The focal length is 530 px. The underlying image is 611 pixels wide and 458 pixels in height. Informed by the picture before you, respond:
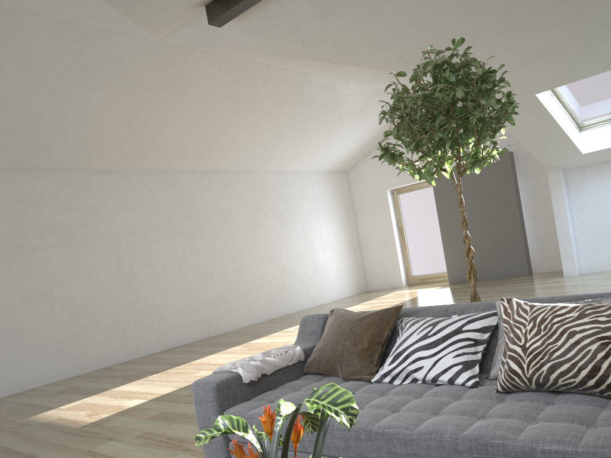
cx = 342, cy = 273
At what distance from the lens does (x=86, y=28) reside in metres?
5.32

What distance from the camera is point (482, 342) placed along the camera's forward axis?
7.37 ft

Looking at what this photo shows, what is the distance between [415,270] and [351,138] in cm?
315

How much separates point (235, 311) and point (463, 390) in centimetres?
750

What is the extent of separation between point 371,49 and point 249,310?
521 cm

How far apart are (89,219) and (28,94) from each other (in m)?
2.08

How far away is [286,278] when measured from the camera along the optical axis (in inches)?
404

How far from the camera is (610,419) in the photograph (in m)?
1.57

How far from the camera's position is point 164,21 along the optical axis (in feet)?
16.8

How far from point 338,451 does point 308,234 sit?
9.00 meters

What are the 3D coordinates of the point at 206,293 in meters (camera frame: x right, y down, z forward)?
(-2.26, 0.35, 8.80)

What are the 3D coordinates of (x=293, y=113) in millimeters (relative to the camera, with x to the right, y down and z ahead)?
(-798, -2602, 8644)

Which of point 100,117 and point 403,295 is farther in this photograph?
point 403,295

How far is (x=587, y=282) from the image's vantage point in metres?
7.36

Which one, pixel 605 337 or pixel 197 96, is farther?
pixel 197 96

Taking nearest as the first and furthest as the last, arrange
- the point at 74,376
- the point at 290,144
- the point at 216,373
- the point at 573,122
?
the point at 216,373 → the point at 74,376 → the point at 573,122 → the point at 290,144

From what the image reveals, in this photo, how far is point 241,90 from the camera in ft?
24.4

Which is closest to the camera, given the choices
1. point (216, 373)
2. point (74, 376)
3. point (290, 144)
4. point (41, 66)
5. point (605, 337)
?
point (605, 337)

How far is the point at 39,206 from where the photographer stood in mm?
6956

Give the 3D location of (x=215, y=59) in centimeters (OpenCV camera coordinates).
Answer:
(-158, -266, 660)

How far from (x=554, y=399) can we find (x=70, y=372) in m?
6.83

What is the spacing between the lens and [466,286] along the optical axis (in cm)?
954

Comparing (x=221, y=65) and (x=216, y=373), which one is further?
(x=221, y=65)
